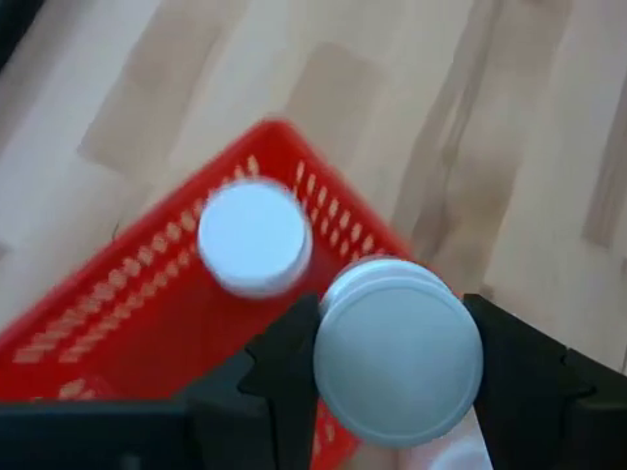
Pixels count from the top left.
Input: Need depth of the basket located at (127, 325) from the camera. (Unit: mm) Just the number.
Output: 204
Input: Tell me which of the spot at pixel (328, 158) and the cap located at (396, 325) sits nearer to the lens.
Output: cap located at (396, 325)
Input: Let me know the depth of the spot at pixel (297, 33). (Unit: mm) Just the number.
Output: 237
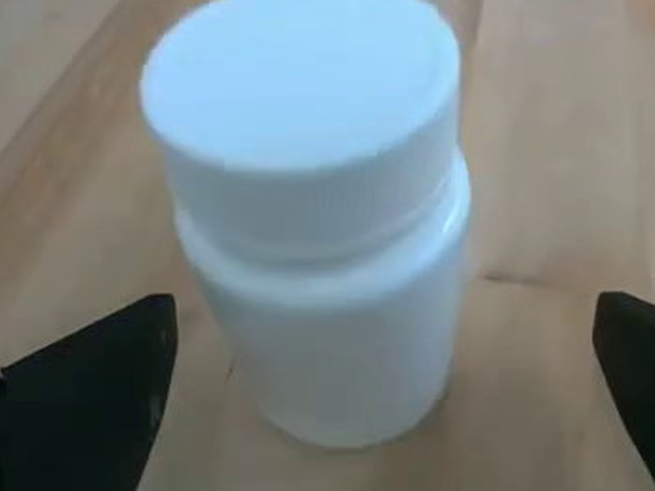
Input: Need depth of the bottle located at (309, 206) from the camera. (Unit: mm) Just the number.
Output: 62
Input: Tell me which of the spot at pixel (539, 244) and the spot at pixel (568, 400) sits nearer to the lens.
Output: spot at pixel (568, 400)
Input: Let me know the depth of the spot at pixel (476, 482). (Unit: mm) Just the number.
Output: 105
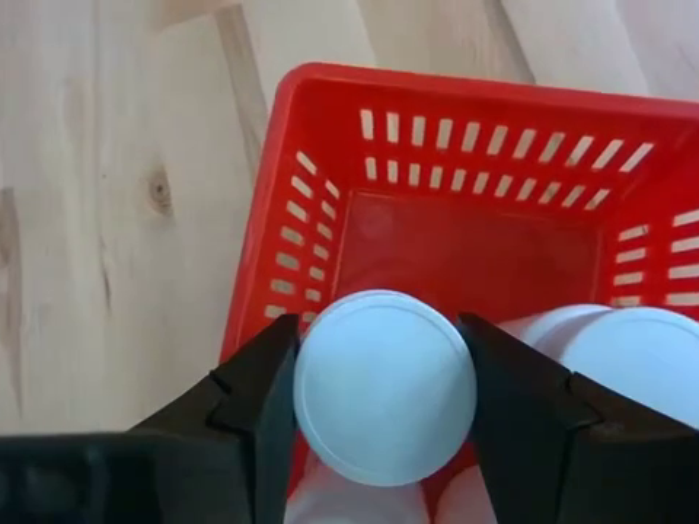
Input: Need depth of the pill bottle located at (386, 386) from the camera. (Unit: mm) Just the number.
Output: 88
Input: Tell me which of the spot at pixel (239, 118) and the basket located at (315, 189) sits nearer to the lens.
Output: basket located at (315, 189)
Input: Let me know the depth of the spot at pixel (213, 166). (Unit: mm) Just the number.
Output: 177
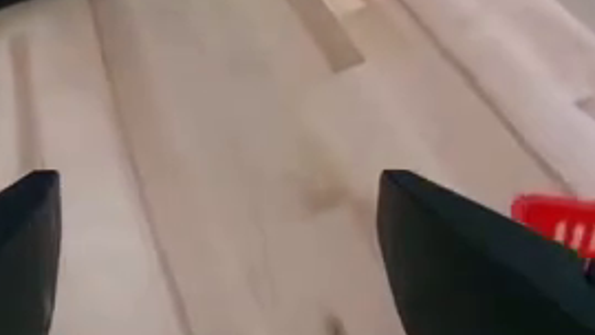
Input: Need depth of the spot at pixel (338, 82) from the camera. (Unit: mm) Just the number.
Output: 473
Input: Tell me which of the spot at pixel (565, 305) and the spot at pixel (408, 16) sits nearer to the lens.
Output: spot at pixel (565, 305)
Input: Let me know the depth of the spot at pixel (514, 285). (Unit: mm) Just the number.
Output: 79
